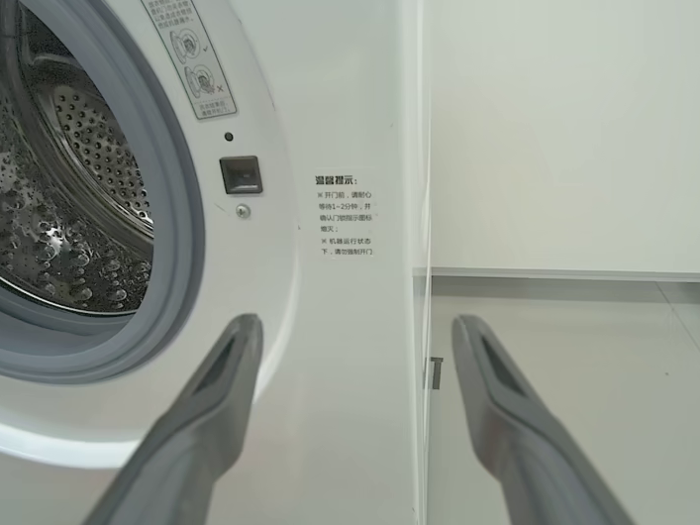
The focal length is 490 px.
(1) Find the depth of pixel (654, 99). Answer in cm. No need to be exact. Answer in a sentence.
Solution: The z-distance from the camera to pixel (654, 99) is 79 cm.
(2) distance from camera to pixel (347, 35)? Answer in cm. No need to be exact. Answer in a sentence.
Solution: The distance between the lens and pixel (347, 35) is 23 cm.
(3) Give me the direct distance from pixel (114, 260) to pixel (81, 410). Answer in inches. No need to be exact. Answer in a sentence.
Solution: The vector from pixel (114, 260) to pixel (81, 410) has a length of 12 in.
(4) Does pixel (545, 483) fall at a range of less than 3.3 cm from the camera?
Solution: no
